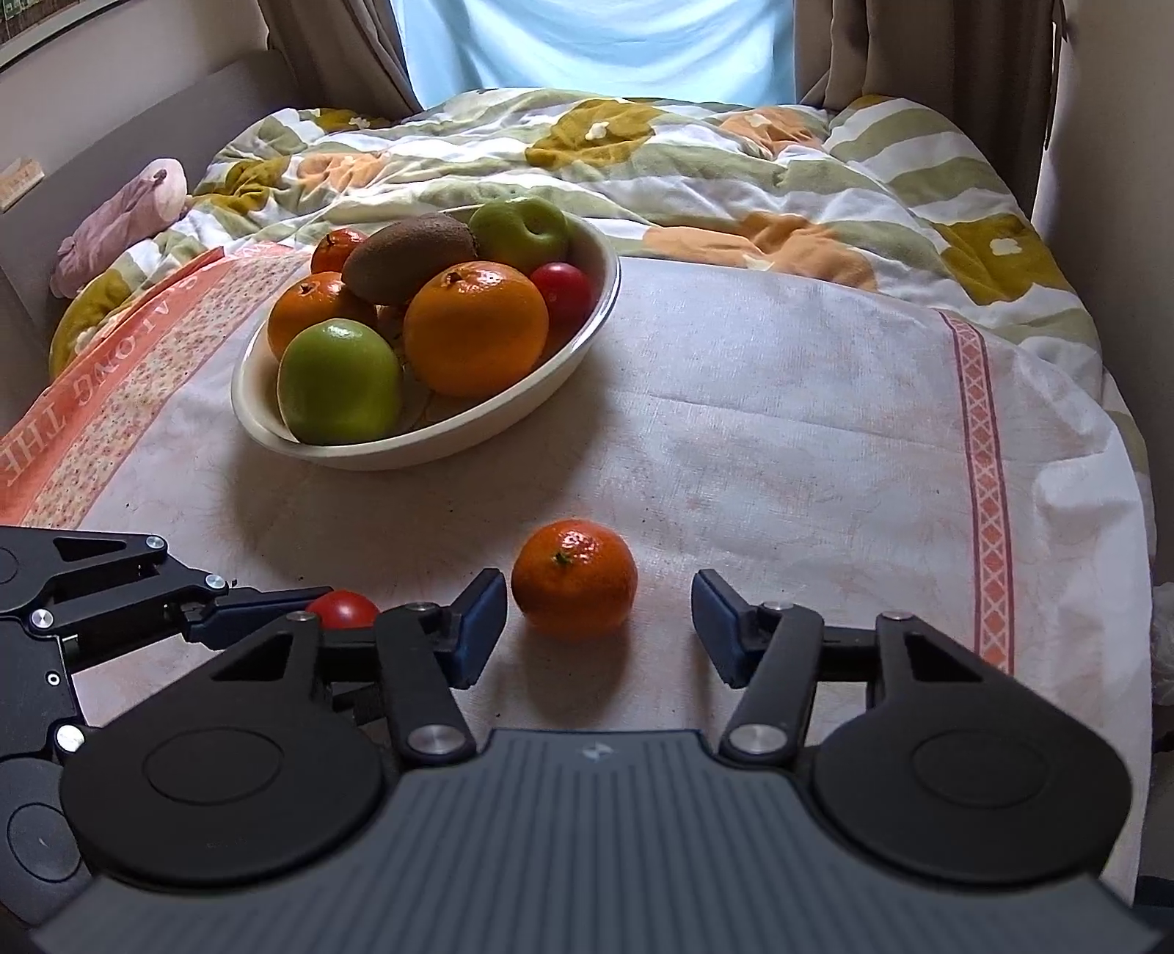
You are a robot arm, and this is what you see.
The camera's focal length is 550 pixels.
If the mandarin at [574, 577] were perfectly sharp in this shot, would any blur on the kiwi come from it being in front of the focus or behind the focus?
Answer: behind the focus
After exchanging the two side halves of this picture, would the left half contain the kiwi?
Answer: no
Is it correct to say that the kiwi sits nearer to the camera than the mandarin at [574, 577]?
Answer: no
